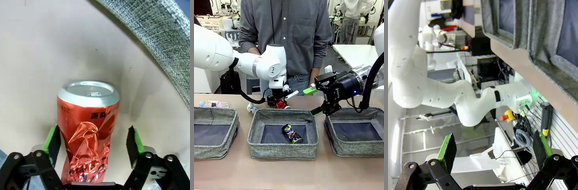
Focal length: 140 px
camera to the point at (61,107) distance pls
11.0 centimetres
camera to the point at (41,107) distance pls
15.5 centimetres
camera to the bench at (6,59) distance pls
13.5 centimetres
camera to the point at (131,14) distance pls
10.3 centimetres
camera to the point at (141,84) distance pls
14.1 centimetres
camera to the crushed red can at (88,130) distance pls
10.6 centimetres
